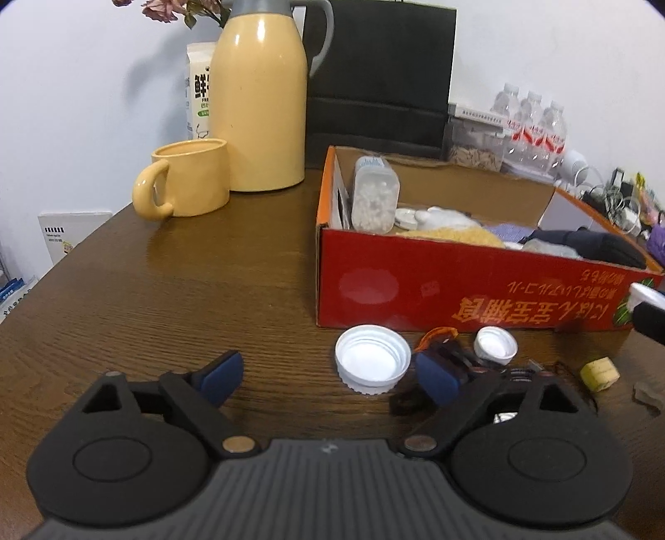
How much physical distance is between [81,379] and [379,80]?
544 millimetres

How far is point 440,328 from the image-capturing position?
188 millimetres

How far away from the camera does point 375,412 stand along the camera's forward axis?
0.489ft

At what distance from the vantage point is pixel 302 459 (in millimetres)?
55

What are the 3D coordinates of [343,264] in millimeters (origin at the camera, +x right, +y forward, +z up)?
(7, 167, 7)

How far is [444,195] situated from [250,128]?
0.854 feet

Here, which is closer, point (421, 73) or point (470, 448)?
point (470, 448)

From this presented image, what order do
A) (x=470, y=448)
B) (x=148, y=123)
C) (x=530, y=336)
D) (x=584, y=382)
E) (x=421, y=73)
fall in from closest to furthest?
(x=470, y=448)
(x=584, y=382)
(x=530, y=336)
(x=421, y=73)
(x=148, y=123)

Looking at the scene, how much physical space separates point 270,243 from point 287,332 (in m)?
0.118

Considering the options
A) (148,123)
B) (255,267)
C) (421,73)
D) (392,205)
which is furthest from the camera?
(148,123)

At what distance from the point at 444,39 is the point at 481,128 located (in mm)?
168

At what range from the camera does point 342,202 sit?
11.85 inches

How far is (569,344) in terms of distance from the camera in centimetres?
18.8

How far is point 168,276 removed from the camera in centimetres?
23.8

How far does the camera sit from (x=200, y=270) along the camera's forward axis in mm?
246

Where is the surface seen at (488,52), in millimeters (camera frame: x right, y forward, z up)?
(328, 452, 464)

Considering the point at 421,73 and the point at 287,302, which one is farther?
the point at 421,73

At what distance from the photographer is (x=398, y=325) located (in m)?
0.193

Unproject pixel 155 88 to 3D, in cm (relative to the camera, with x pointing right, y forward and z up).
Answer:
(-40.3, 53.3, 43.5)

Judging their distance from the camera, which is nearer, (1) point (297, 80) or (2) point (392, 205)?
(2) point (392, 205)

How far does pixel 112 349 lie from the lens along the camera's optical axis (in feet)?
0.542

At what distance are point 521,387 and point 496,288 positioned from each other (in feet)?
0.340

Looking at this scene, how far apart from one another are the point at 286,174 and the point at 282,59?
0.523ft
